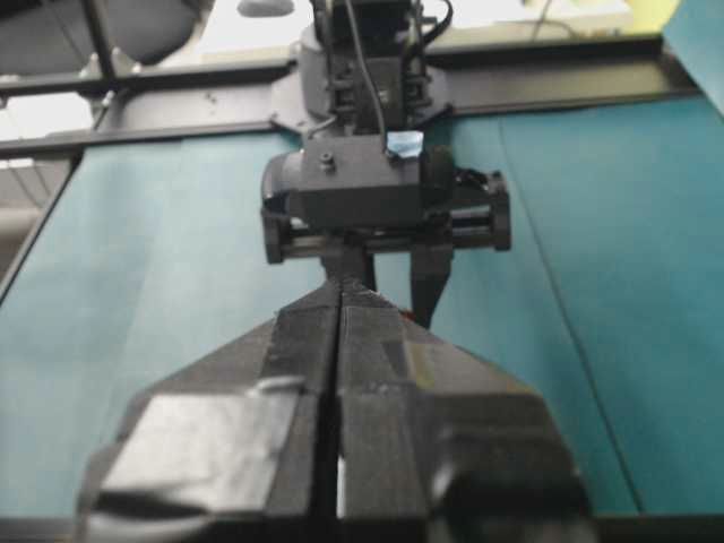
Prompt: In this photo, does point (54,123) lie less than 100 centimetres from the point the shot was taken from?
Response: Yes

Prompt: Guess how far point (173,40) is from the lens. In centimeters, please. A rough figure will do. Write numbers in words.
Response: Two hundred three centimetres

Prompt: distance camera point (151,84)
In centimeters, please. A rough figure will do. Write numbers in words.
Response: Ninety-two centimetres

